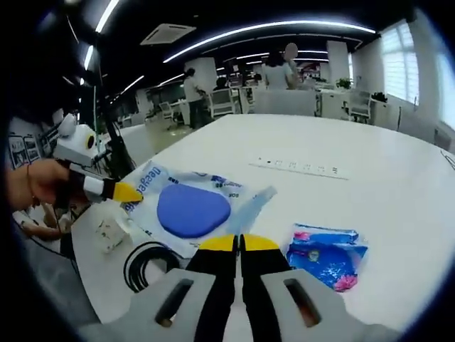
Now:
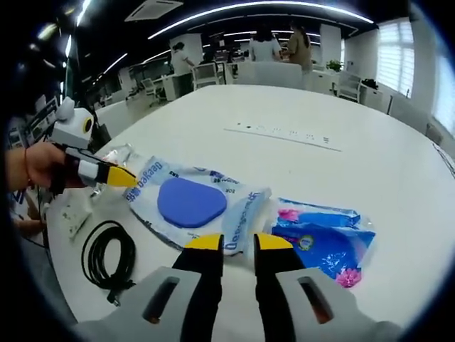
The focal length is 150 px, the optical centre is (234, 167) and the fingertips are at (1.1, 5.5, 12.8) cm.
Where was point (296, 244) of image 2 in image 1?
[306, 257]
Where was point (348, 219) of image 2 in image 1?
[349, 237]
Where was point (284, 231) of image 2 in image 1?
[298, 247]
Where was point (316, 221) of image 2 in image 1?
[321, 240]
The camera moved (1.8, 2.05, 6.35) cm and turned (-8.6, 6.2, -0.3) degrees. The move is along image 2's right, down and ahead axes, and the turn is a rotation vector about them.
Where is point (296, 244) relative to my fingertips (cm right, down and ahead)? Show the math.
Same point in image 1: (306, 257)
Lens distortion: too large to triangulate
Estimated depth: about 13.9 cm
Right of the camera: about 6.7 cm
Down from the camera: about 8.5 cm
Offset = (right, down, depth) - fingertips = (6.7, 8.5, 13.9) - (1.1, 5.5, 12.8) = (5.6, 3.0, 1.1) cm
Between the fingers? no
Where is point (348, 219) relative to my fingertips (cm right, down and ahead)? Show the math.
Same point in image 1: (349, 237)
Lens distortion: too large to triangulate
Estimated depth: about 14.8 cm
Right of the camera: about 15.0 cm
Down from the camera: about 7.0 cm
Offset = (right, down, depth) - fingertips = (15.0, 7.0, 14.8) - (1.1, 5.5, 12.8) = (13.9, 1.5, 2.0) cm
Between the fingers? no
